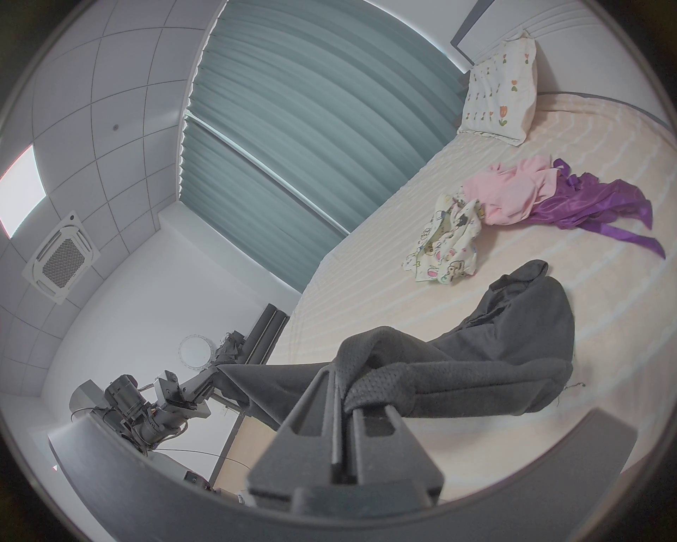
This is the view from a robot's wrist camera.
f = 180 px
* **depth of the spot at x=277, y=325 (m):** 2.66
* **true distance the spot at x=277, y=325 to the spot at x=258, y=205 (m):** 1.74
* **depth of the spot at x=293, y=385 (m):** 0.22
